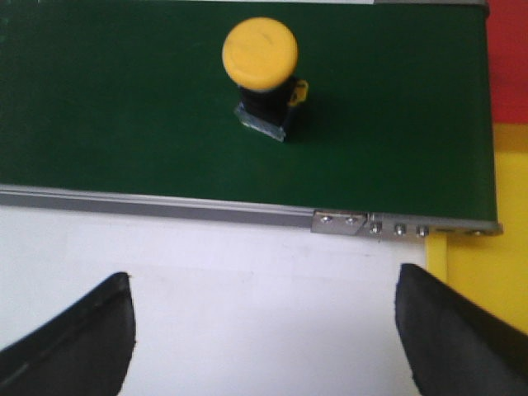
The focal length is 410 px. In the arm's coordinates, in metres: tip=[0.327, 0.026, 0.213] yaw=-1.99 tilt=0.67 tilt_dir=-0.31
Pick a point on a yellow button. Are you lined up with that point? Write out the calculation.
Yellow button: at (259, 53)
Going straight down, the gripper lands at: (294, 311)
Offset right in the picture ≈ -0.007 m
Offset up in the picture ≈ 0.118 m
Picture right, in the arm's axes = (cos(yaw), sin(yaw)) = (cos(-1.99), sin(-1.99)) = (-0.407, -0.913)
Picture up, in the arm's axes = (-sin(yaw), cos(yaw)) = (0.913, -0.407)
Move = offset right × picture right + offset up × picture up = -0.007 × (-0.407, -0.913) + 0.118 × (0.913, -0.407) = (0.111, -0.042) m
Target = tip + move = (0.327, 0.026) + (0.111, -0.042) = (0.438, -0.016) m
Length of the move = √(0.111² + (-0.042)²) = 0.119 m
Lined up (within 0.02 m)? 0.119 ≥ 0.02, so no
